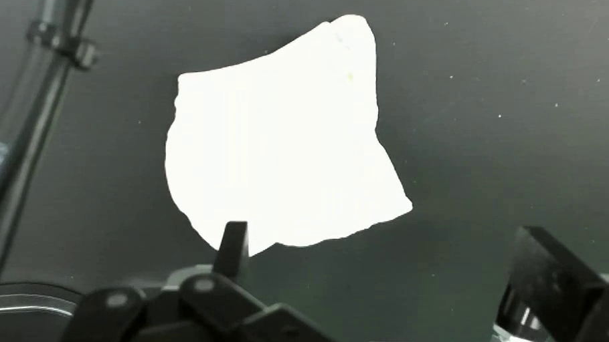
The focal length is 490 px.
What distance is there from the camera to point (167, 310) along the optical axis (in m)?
0.113

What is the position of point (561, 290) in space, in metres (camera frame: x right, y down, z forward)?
(0.069, 0.032, 0.133)

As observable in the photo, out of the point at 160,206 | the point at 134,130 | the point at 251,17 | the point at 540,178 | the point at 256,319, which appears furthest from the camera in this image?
the point at 540,178

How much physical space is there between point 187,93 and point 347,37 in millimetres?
116

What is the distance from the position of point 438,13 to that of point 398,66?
0.043 meters

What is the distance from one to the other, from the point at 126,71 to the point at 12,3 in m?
0.075

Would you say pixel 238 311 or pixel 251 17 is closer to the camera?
pixel 238 311

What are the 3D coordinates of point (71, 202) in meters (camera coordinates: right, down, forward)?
(-0.180, 0.025, 0.373)

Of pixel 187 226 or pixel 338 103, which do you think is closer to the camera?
pixel 338 103

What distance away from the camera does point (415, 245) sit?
0.447 m

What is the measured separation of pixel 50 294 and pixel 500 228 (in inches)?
15.69

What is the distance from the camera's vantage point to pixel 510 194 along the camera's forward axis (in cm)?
43.3

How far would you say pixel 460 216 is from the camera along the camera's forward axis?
43.7 cm

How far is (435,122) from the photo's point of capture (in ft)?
1.261

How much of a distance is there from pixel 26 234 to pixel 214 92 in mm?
194

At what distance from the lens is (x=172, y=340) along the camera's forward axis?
0.362 feet

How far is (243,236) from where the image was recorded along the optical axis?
0.471 feet

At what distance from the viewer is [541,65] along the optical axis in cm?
37.4

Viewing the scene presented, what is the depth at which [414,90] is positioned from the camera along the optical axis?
368 millimetres

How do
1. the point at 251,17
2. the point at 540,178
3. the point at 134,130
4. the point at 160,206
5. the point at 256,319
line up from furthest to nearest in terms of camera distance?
the point at 540,178 → the point at 160,206 → the point at 134,130 → the point at 251,17 → the point at 256,319

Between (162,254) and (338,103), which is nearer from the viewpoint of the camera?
(338,103)

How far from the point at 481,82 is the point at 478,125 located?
3.6cm

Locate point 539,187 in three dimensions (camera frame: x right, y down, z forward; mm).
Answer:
(204, 15, 433)
